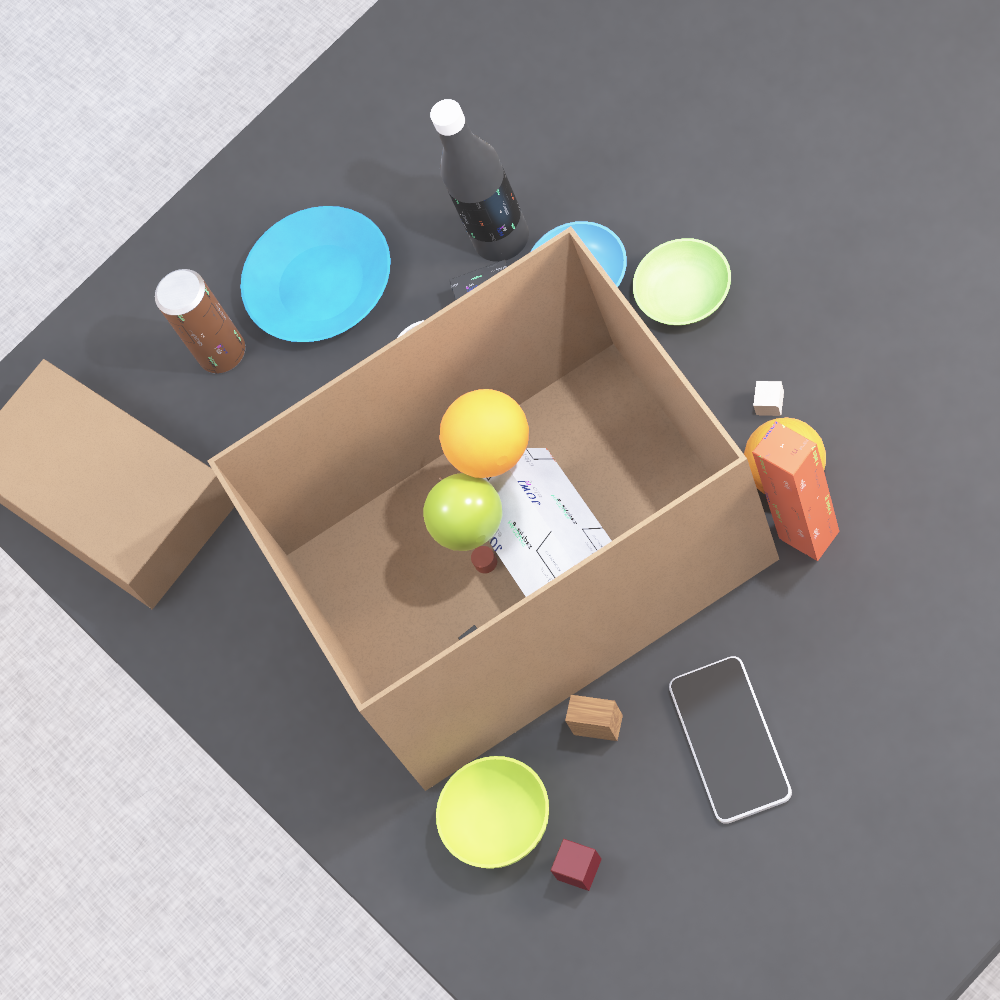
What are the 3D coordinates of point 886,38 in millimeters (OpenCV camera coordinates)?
(402, -480, 2471)

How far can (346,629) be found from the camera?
232.4cm

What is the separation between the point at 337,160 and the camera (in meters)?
2.569

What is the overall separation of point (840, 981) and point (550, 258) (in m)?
0.707

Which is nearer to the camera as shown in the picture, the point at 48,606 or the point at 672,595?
the point at 672,595

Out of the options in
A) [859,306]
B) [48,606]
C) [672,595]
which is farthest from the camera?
[48,606]

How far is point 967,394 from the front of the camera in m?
2.279

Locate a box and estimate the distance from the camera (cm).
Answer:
[796,490], 210.4 cm

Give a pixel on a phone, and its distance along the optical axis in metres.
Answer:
(730,740), 2.179 metres

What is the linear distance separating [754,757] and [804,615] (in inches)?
5.84

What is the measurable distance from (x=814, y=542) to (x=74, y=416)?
77.0 centimetres

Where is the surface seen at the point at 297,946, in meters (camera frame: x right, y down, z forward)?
(-0.265, 0.584, 3.107)

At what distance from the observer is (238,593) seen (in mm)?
2372

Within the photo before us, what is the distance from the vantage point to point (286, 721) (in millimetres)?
2301

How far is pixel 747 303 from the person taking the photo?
7.799 feet

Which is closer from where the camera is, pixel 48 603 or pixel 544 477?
pixel 544 477

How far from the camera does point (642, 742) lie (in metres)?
2.207

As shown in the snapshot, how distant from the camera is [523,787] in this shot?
7.234 ft

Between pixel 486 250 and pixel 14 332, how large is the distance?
138.8 centimetres
